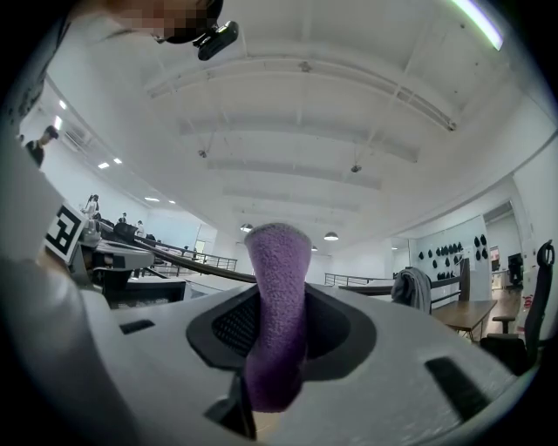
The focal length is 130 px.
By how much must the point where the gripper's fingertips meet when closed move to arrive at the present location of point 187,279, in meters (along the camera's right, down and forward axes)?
(-0.360, 0.187, 0.317)

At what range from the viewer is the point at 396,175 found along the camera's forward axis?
282.9cm

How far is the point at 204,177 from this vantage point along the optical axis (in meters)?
4.197

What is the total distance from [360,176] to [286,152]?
2.175m

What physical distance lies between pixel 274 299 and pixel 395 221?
4.153 metres

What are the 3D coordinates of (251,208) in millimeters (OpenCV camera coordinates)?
(-1279, -429, 5699)

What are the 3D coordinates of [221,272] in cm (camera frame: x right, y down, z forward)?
(-46.9, 43.3, 95.4)

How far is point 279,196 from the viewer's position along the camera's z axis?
15.826 feet

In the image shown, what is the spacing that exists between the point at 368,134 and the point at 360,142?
242mm

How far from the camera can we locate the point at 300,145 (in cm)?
279.0

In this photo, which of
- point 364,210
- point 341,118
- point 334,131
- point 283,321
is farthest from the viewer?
point 364,210

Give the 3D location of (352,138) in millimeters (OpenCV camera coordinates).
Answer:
(1473, -1640, 2230)

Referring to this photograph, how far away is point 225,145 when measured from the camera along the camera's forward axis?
299.6 cm

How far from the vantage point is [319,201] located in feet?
15.526

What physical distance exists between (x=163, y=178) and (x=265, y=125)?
3.286 meters

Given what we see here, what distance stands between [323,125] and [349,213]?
12.036ft

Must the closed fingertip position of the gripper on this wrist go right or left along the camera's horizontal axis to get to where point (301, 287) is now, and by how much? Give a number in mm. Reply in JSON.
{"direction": "right", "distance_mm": 23}

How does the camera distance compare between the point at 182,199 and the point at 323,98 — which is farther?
the point at 182,199

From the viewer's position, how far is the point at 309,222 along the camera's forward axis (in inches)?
232.83

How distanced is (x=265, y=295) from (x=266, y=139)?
327.5cm

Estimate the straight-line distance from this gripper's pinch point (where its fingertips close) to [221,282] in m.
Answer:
0.593

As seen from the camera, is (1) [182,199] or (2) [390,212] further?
(1) [182,199]

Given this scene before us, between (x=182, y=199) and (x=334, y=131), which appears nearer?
(x=334, y=131)

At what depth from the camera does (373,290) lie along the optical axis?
0.891m

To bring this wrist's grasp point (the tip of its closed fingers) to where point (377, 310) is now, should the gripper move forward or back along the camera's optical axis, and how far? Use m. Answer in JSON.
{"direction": "back", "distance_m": 0.051}

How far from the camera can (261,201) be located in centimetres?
512.8

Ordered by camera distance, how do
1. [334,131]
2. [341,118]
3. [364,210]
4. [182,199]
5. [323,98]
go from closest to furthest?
[323,98] → [341,118] → [334,131] → [182,199] → [364,210]
